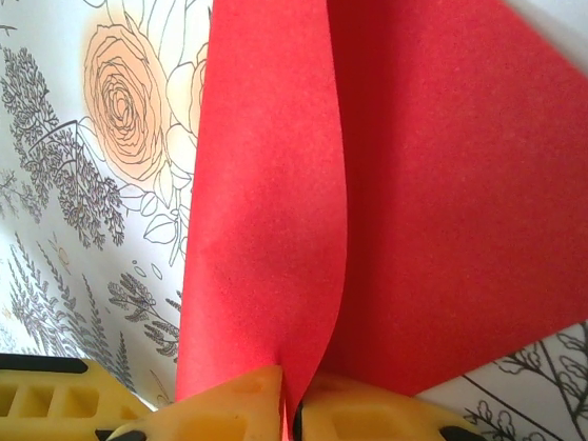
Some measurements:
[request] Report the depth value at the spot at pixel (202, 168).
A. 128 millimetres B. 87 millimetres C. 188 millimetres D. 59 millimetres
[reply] B.
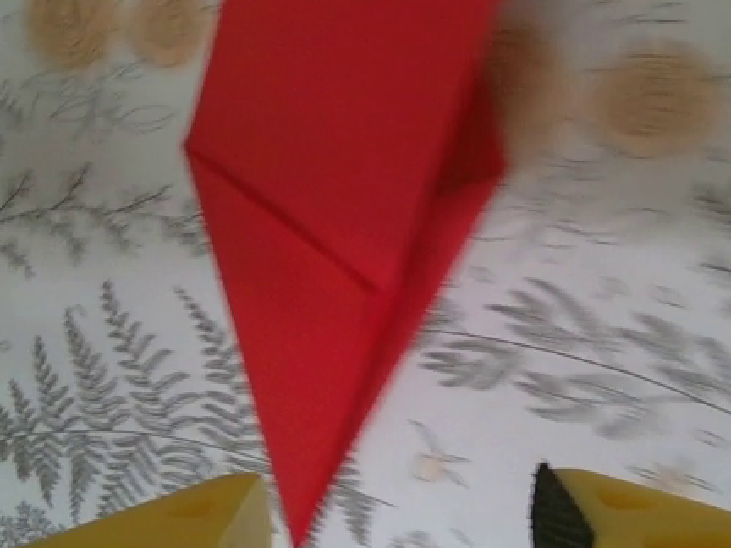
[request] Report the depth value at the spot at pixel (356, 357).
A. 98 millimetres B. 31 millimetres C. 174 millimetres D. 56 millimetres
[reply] C.
